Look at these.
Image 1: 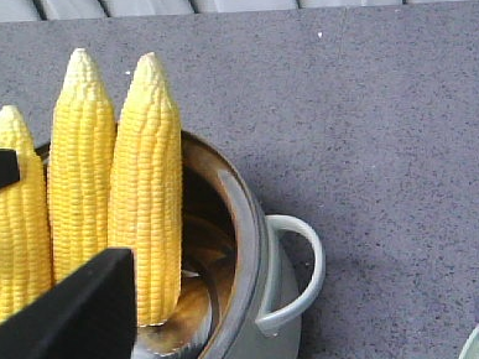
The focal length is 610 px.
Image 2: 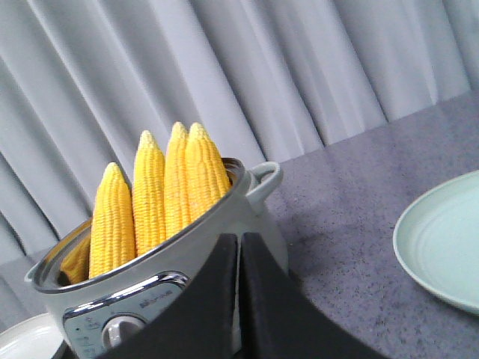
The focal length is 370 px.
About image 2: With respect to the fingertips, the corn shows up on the left side of the frame.
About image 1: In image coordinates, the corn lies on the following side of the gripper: left.
